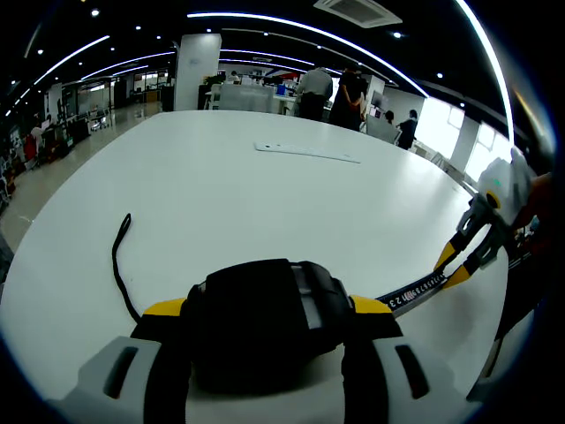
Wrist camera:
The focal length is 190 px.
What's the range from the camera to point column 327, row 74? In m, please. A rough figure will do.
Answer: 2.09 meters.
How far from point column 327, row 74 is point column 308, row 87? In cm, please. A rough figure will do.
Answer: 36 centimeters.
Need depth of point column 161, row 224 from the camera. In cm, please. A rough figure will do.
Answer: 18 centimeters.
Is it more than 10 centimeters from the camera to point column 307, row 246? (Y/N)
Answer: Y.
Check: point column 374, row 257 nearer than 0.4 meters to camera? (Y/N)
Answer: Y.
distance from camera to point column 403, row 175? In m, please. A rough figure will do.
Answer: 0.51 meters.
